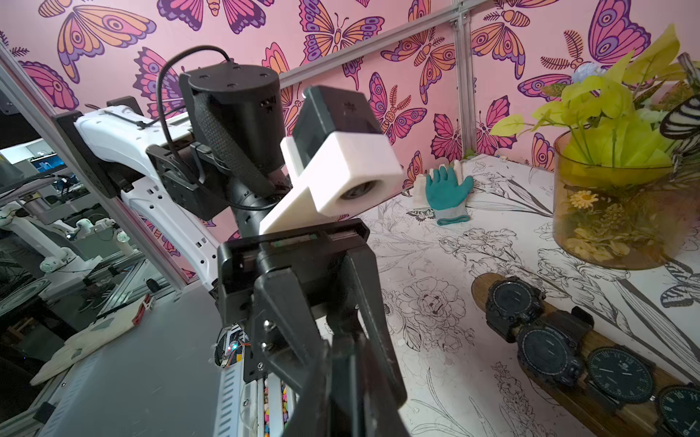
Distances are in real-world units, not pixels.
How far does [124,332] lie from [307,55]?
0.825 metres

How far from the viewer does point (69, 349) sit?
0.652 metres

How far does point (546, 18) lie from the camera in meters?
0.517

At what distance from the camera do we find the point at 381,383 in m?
0.072

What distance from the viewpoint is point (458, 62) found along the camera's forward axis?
735 mm

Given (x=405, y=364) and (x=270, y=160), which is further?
(x=405, y=364)

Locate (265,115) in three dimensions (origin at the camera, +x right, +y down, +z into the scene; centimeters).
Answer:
(-5.2, -6.2, 16.6)

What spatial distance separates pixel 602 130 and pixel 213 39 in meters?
0.728

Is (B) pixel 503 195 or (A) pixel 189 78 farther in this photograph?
(B) pixel 503 195

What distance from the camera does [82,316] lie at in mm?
1080

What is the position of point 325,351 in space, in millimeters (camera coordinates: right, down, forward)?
(-6, 44, 85)

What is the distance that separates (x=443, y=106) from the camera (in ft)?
2.585

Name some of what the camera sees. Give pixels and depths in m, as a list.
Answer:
- stand (480, 288): 0.328 m
- pot (614, 235): 0.354 m

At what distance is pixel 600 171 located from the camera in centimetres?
32.1

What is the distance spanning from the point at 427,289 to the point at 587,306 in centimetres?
21.9

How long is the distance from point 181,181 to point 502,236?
1.780 ft

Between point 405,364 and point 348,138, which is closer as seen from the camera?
point 348,138

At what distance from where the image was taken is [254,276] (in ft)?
0.472
